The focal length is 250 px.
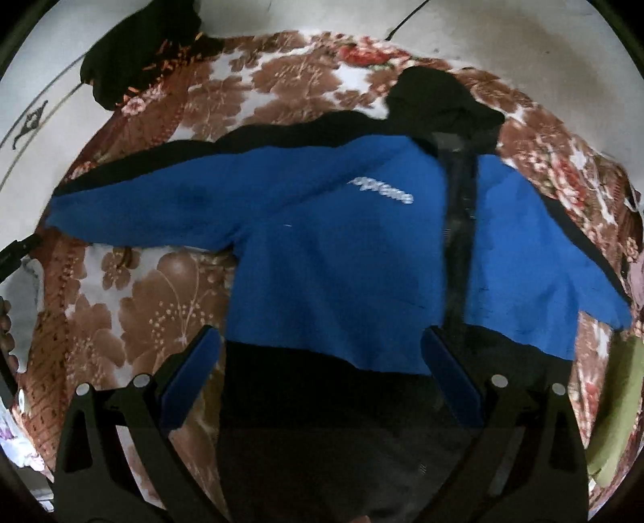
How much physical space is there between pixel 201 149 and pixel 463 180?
430 millimetres

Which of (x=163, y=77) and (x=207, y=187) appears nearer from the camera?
(x=207, y=187)

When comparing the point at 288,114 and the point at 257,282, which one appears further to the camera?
the point at 288,114

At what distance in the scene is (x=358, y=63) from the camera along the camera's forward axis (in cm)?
44.8

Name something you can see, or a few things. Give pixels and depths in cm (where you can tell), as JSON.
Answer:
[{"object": "floral bedspread", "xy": [160, 298], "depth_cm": 26.2}, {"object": "olive green cloth", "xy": [615, 406]}, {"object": "hood", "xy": [438, 100], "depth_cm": 39.6}]

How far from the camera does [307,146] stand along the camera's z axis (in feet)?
1.103

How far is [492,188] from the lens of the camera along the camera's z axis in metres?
0.334

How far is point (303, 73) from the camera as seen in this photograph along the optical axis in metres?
0.443

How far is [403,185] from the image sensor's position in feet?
1.062

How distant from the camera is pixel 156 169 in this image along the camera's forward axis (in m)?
0.323

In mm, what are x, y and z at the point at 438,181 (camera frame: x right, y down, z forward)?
(176, -121, 332)

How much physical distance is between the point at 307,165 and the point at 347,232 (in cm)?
11.4

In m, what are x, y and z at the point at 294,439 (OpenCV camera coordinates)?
(-0.027, 0.170, 0.188)

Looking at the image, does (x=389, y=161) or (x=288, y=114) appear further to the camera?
(x=288, y=114)

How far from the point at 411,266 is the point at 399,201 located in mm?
93

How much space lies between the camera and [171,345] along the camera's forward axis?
24.0 cm

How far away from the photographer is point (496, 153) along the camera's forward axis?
37.5cm

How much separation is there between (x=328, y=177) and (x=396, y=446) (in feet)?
1.094
